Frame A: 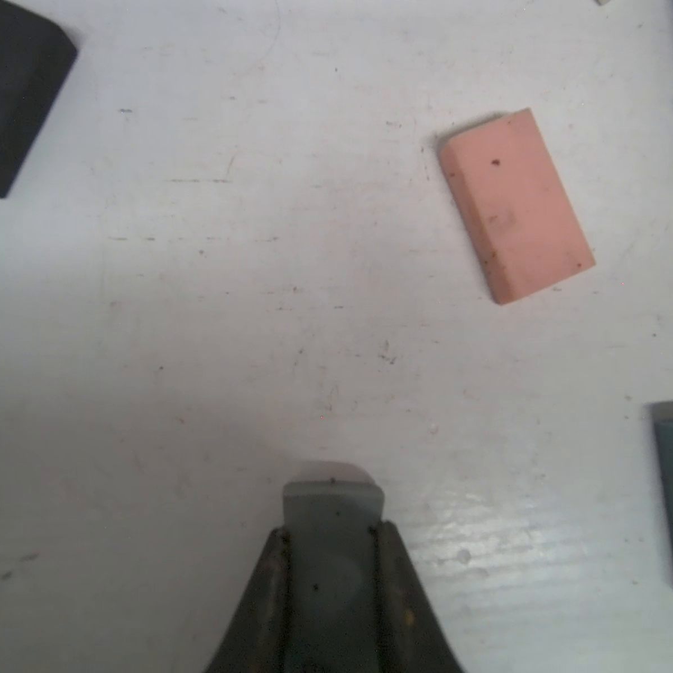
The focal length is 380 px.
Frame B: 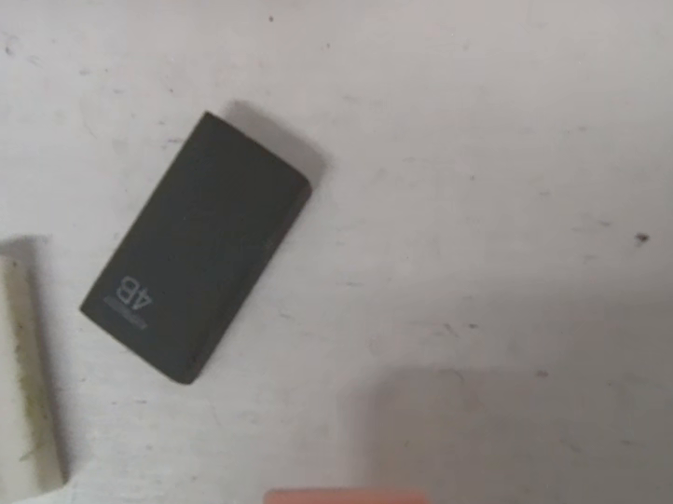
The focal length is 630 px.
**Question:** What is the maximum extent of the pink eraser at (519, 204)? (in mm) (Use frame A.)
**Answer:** It's about 43 millimetres long.

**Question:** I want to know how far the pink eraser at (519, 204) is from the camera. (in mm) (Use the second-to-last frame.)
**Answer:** 98 millimetres, roughly.

